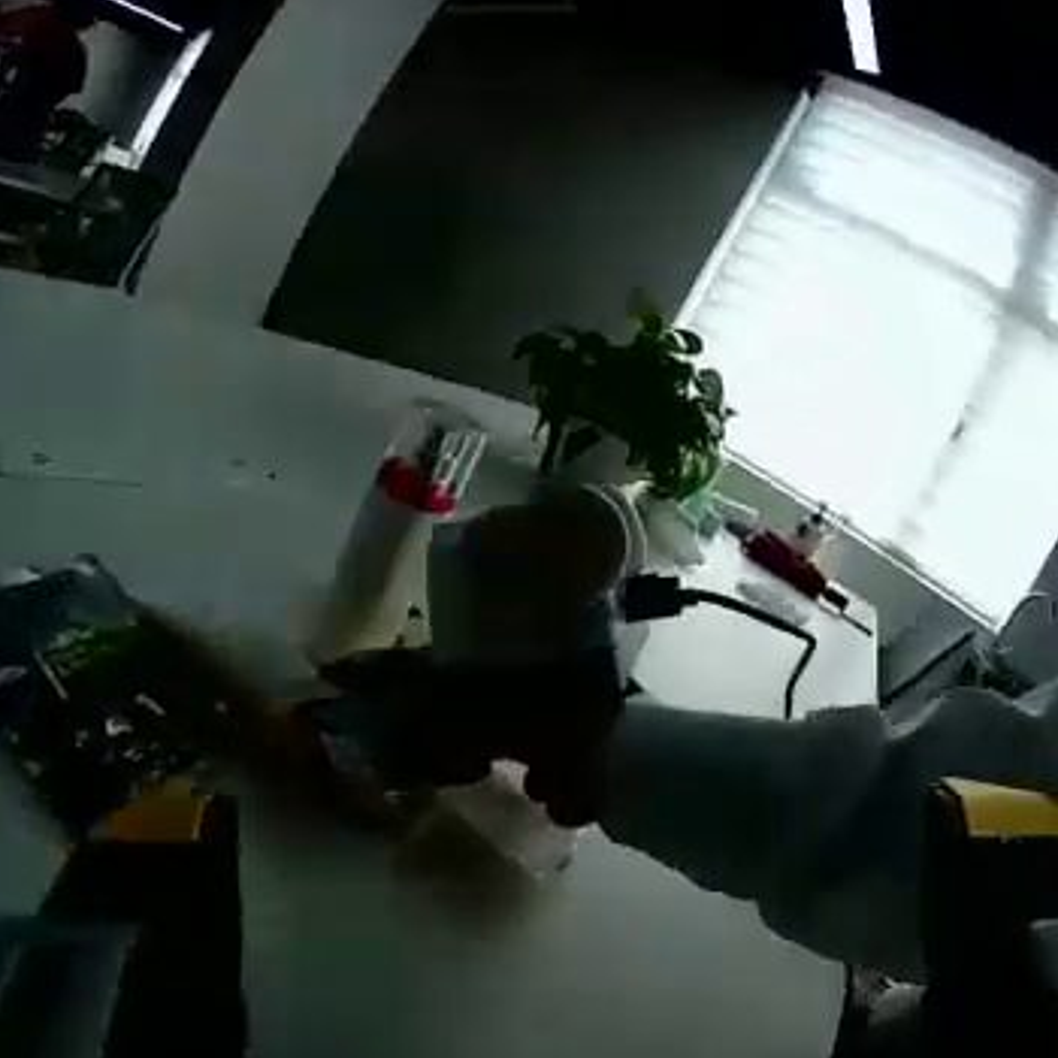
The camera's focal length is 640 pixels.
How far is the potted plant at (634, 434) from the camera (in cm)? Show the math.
Actual size ≈ 29.1 cm
Edges: (604, 334), (653, 496)
Size in the image = √((653 − 604)² + (496 − 334)²) = 169 px
Distance = focal length × actual size / size in the image = 640 × 29.1 / 169 = 110.2 cm
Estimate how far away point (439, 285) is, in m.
3.02
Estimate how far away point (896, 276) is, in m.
2.20
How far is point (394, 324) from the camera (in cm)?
312.3
